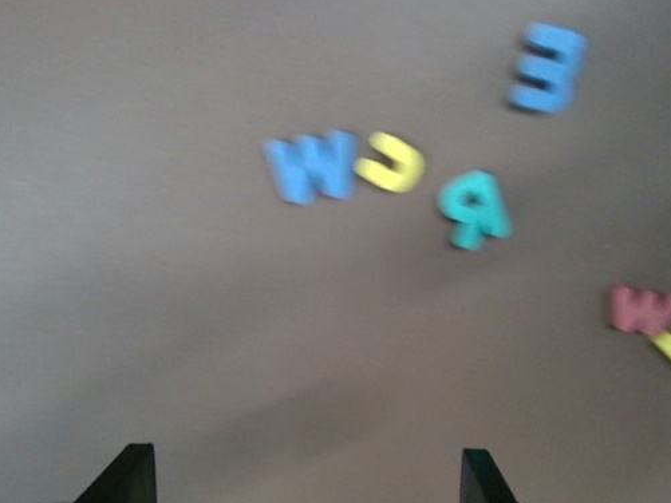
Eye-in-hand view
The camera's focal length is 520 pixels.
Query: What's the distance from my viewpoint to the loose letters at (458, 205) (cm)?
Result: Approximately 26.0cm
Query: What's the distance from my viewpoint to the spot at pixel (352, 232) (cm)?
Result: Approximately 27.0cm
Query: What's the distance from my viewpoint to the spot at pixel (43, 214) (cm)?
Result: Approximately 26.8cm
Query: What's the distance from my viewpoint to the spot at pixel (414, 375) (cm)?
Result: Approximately 28.7cm
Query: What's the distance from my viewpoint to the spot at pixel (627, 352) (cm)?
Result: Approximately 28.4cm
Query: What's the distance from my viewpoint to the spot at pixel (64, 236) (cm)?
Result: Approximately 27.0cm
